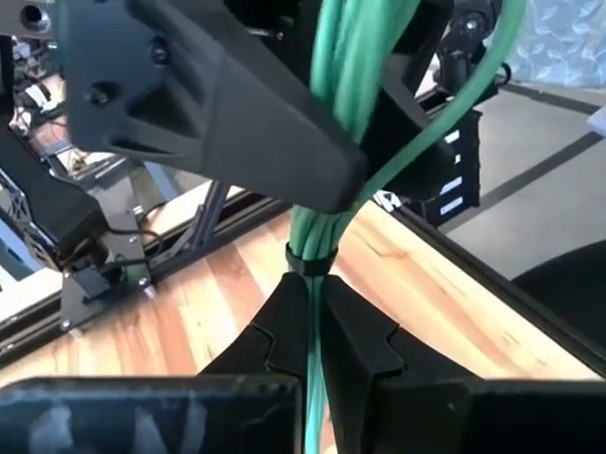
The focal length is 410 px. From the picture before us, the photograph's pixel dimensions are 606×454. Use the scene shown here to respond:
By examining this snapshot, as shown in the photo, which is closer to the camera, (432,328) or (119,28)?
(119,28)

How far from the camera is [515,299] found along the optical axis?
1.256ft

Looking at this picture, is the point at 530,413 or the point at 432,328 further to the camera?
the point at 432,328

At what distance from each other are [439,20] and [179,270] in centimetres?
47.1

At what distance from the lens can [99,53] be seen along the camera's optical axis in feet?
0.305

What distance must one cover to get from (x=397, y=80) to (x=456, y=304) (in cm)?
34.0

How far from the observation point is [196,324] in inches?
18.54

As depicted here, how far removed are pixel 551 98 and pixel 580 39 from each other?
30.8 cm

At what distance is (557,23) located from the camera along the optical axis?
87.22 inches

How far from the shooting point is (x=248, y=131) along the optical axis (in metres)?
0.078

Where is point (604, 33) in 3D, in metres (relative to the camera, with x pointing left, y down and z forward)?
(-1.463, -0.945, 2.083)

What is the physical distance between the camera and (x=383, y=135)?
92 millimetres

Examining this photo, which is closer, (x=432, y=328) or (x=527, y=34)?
(x=432, y=328)

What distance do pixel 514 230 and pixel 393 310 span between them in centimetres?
142.1

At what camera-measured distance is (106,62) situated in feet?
0.311

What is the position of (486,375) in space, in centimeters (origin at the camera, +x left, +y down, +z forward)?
(-14.8, 12.0, 33.9)

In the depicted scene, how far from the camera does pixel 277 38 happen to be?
0.126 metres
